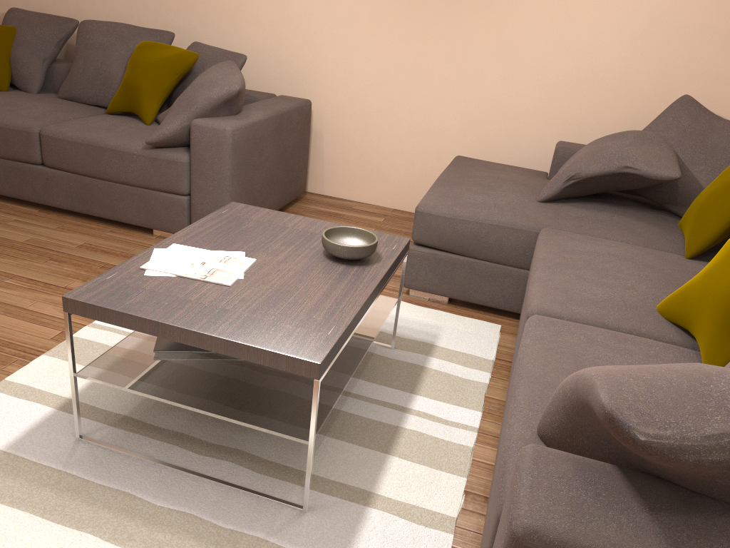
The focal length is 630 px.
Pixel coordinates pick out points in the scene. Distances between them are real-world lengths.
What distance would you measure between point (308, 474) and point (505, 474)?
0.69 meters

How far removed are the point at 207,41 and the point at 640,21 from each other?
307 centimetres

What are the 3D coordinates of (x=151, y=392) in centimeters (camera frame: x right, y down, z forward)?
(-69, 38, 203)

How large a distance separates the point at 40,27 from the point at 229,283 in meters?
3.74

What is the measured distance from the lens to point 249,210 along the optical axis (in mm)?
2841

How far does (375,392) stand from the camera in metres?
2.62

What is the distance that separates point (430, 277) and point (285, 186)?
148 centimetres

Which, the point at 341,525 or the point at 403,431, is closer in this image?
the point at 341,525

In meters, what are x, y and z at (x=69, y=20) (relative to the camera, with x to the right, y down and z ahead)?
(-2.22, -1.90, 4.75)

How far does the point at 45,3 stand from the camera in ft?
16.8

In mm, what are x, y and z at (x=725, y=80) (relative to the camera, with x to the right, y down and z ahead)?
(2249, -1208, 3945)

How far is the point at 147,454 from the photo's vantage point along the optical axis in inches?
84.6

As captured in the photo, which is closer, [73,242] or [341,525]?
[341,525]

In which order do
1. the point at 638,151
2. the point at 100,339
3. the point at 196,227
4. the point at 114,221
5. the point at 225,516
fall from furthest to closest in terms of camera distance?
the point at 114,221 → the point at 638,151 → the point at 100,339 → the point at 196,227 → the point at 225,516

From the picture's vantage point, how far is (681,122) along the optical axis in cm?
351

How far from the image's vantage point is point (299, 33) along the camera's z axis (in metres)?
4.62

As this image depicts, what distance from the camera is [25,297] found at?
304 centimetres

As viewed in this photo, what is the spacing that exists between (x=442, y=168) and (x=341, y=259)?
2427 mm

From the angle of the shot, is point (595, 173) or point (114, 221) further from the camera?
point (114, 221)

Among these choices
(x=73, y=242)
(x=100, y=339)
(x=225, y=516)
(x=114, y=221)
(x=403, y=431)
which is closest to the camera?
(x=225, y=516)

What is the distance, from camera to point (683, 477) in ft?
3.61

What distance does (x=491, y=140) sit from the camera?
14.7 feet

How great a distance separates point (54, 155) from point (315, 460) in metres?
2.75
